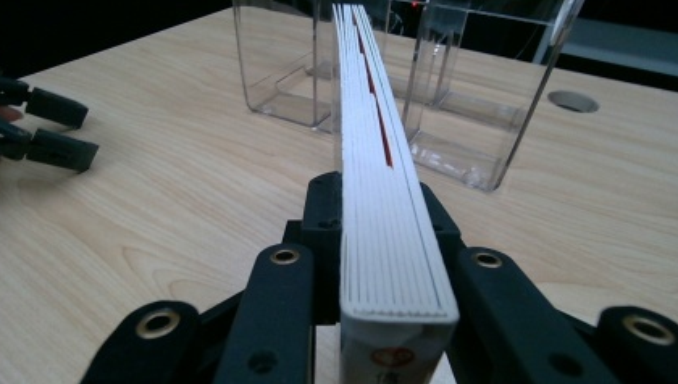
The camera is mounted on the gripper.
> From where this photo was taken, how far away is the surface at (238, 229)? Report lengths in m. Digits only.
0.232
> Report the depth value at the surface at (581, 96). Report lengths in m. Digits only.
0.382
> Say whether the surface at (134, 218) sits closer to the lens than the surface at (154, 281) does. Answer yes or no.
No.
